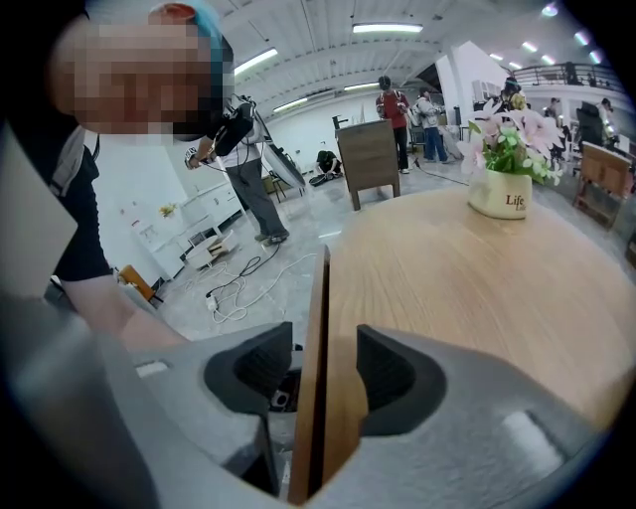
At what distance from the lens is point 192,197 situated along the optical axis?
76.54 inches

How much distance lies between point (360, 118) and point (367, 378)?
1.739 metres

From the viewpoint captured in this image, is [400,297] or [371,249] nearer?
[400,297]

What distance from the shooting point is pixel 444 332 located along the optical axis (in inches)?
3.66

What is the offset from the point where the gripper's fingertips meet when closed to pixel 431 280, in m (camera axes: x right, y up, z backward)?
(0.126, 0.020, -0.030)

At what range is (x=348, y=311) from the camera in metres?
0.141

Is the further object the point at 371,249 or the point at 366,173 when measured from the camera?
the point at 366,173

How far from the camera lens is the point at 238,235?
6.587ft

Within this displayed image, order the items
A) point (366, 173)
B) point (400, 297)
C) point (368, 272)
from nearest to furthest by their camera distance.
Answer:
point (400, 297), point (368, 272), point (366, 173)

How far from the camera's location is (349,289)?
163 millimetres

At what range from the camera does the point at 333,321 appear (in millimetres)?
138

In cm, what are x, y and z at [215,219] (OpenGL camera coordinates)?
(-184.7, 53.6, -231.1)

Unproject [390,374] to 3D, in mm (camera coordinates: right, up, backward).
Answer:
(39, -69, -64)

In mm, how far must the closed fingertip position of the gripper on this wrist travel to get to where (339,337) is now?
40

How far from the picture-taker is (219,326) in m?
0.741

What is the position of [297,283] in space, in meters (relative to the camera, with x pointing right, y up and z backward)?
(-0.130, -0.203, -0.867)

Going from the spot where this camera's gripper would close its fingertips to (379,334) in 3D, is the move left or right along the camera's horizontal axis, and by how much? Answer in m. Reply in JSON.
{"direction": "right", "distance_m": 0.043}

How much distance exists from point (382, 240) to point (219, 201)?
3.087 meters

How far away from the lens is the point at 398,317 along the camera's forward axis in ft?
0.391

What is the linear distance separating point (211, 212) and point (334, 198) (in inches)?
82.41

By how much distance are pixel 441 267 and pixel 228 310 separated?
1.068 m

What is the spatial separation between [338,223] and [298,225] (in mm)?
470

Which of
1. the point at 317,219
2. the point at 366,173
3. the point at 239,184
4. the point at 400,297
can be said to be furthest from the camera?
the point at 317,219

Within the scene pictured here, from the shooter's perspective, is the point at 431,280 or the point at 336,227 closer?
the point at 431,280

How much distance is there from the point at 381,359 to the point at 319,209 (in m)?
1.860

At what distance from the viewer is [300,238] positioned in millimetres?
1345

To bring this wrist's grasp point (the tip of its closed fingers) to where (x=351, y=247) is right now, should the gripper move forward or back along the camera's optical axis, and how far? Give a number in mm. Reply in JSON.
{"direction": "forward", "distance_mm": 118}
